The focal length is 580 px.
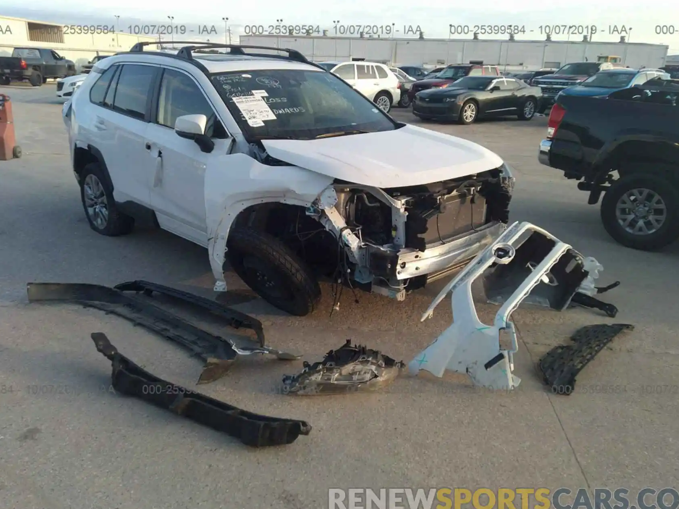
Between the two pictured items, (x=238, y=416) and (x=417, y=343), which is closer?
(x=238, y=416)

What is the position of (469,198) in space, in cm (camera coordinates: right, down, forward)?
(99, -43, 438)

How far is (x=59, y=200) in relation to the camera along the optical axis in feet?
25.3

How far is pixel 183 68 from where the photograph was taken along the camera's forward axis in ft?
16.2

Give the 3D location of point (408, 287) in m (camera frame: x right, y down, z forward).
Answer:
(0.48, 0.23, 4.02)

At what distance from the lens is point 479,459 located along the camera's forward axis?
300 cm

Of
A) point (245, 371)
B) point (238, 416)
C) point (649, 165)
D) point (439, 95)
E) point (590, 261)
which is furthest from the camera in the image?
point (439, 95)

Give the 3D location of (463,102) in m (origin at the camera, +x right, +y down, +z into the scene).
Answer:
(3.74, -4.59, 17.38)

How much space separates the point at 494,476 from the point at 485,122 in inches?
697

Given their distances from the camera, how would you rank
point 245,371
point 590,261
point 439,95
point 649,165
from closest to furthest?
1. point 245,371
2. point 590,261
3. point 649,165
4. point 439,95

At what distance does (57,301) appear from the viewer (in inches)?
185

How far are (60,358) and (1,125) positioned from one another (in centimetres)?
825

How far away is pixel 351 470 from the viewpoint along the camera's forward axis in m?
2.91

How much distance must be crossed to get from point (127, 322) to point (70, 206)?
12.4 ft

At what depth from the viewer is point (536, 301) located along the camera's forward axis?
4.80m

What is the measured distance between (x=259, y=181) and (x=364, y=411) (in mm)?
1718

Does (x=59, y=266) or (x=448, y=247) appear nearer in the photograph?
(x=448, y=247)

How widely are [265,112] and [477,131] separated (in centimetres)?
1316

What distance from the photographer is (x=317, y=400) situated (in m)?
3.49

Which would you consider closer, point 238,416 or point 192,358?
point 238,416

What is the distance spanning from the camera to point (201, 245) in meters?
4.87

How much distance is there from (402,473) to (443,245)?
5.70 ft

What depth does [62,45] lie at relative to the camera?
4052 cm
